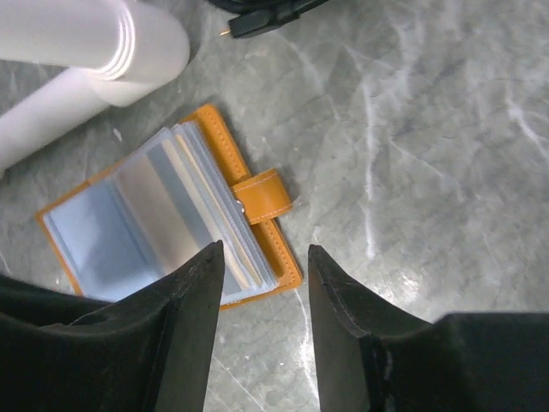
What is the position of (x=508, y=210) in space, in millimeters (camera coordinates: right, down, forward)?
(98, 2, 153)

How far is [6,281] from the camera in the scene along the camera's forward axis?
182 millimetres

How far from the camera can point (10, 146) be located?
216 mm

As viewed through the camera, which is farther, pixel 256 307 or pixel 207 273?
pixel 256 307

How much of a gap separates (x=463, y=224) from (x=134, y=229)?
181 millimetres

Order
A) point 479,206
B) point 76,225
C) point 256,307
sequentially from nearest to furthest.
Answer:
1. point 479,206
2. point 256,307
3. point 76,225

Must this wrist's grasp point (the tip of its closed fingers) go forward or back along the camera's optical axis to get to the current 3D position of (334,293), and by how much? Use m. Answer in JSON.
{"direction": "back", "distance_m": 0.058}

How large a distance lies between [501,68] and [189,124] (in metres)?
0.135

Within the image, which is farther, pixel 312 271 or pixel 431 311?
pixel 431 311

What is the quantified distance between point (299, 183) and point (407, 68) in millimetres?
70

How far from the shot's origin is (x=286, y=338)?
21.1 cm

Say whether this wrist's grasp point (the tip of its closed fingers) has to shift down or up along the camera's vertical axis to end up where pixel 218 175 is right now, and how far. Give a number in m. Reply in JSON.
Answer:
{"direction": "up", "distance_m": 0.033}

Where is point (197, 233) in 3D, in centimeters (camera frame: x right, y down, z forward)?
(-4.2, 1.5, 20.7)

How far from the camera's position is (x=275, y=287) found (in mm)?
198

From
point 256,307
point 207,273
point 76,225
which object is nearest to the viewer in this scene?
point 207,273

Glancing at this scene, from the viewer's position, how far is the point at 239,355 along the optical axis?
22.7 centimetres

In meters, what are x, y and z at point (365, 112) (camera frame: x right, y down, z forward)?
(0.040, -0.041, 0.163)

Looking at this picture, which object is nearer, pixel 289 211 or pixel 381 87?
pixel 381 87

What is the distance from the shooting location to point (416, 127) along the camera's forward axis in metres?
0.158

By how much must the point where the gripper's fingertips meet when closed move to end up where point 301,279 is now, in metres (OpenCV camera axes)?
(0.018, 0.021, 0.047)

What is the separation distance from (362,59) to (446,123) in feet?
0.146

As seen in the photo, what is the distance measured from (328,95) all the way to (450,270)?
97mm

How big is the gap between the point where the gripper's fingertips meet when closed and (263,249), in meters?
0.046

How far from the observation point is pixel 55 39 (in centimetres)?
12.3

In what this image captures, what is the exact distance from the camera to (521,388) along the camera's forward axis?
0.095ft

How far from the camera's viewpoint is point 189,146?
18.1 cm

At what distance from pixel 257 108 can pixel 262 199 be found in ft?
0.145
